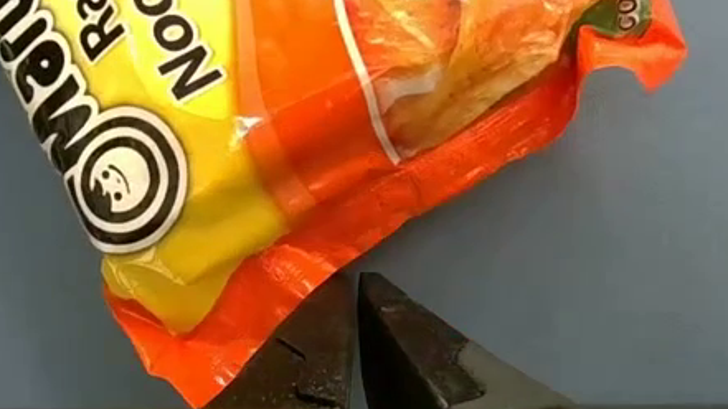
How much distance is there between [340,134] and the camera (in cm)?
9.7

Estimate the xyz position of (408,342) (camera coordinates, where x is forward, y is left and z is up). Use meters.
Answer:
(0.075, -0.006, -0.019)

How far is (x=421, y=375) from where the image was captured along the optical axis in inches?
2.62

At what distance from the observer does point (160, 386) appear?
0.385ft

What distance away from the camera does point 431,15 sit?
96mm

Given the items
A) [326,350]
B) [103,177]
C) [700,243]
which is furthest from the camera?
[700,243]

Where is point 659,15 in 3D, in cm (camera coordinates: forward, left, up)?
(10.6, -5.5, 3.5)

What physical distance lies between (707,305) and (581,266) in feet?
0.079

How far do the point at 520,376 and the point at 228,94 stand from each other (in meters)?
0.064

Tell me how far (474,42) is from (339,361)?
0.061 meters

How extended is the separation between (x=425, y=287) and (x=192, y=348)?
50 mm

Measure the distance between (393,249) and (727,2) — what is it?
87 millimetres

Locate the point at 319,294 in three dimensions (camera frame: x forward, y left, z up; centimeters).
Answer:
(9.1, 0.8, -1.5)

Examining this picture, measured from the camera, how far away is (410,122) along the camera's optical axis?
0.101 metres

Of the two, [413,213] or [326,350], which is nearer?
[326,350]

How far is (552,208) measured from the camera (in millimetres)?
117

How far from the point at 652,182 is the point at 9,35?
12.9cm

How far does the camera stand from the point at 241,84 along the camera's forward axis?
93 millimetres

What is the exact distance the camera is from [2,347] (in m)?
0.122

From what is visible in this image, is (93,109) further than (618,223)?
No

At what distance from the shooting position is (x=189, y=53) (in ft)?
0.305

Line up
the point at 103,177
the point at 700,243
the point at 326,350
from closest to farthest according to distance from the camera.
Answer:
1. the point at 326,350
2. the point at 103,177
3. the point at 700,243

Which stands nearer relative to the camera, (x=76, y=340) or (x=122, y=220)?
(x=122, y=220)
